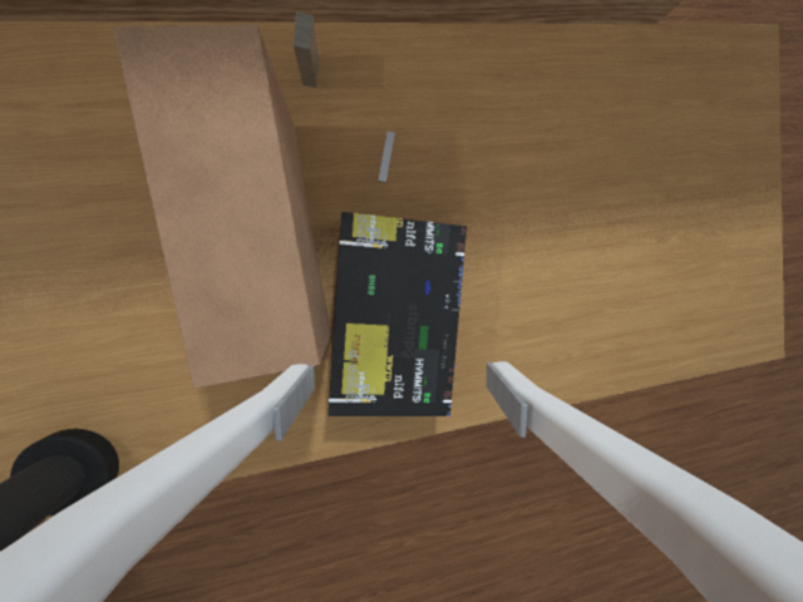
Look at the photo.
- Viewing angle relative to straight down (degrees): 10
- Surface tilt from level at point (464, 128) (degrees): 0
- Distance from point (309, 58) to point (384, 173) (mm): 134
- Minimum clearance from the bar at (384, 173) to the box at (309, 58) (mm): 95
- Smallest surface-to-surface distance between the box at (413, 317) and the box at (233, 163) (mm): 5
